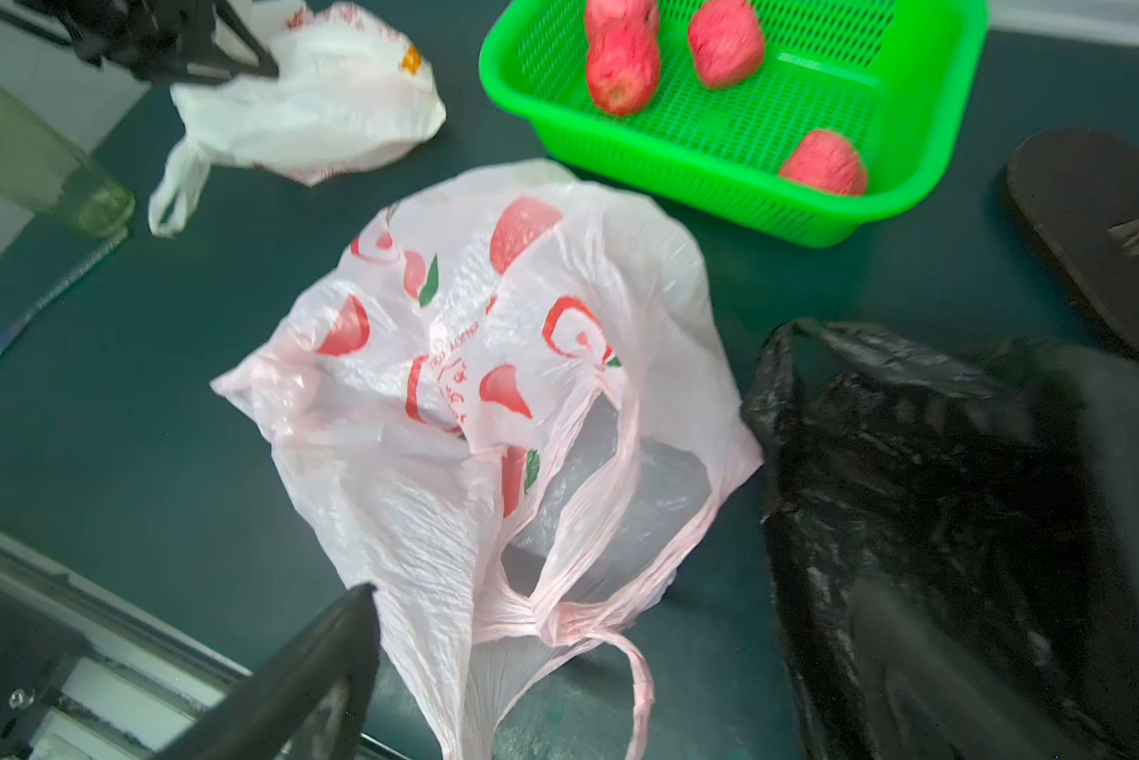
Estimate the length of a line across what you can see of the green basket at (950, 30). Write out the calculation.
Real span ≈ 36.9 cm
Edges: (513, 0), (959, 128)
Span in pixels = √((959 - 513)² + (128 - 0)²) = 464 px
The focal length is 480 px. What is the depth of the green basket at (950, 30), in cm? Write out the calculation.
Distance from the camera = focal length × real span / span in pixels = 480 × 36.9 / 464 = 38.2 cm
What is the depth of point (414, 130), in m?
0.477
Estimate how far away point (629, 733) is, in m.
0.300
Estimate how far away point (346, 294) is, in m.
0.307
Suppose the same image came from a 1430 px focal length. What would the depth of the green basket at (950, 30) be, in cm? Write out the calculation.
Distance from the camera = focal length × real span / span in pixels = 1430 × 36.9 / 464 = 113.7 cm
